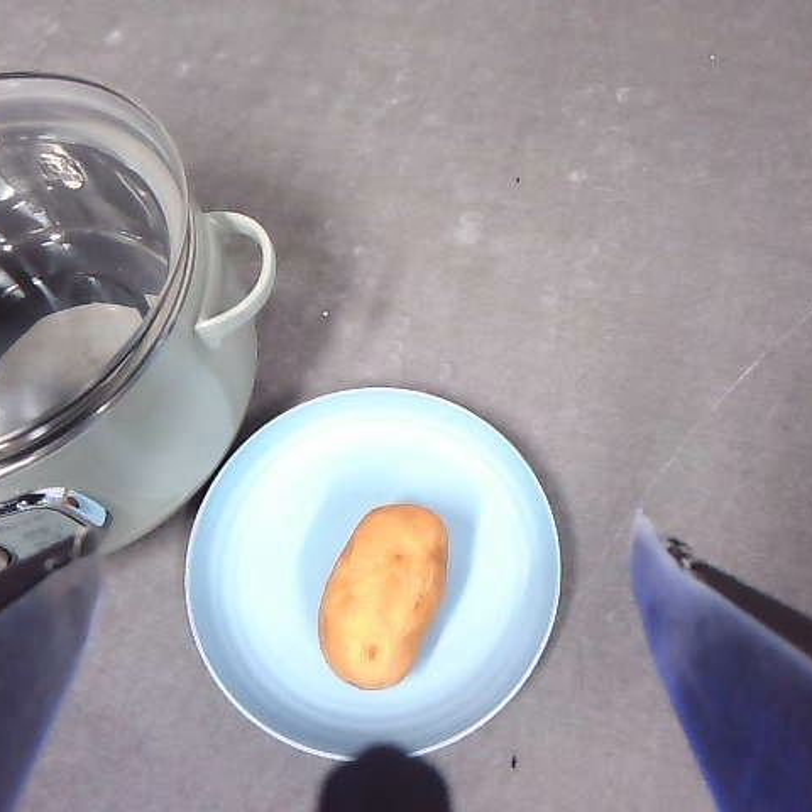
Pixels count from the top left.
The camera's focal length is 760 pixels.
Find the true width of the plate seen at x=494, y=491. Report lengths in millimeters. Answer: Approximately 200 millimeters.
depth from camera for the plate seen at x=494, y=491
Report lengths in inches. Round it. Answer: Approximately 17 inches.
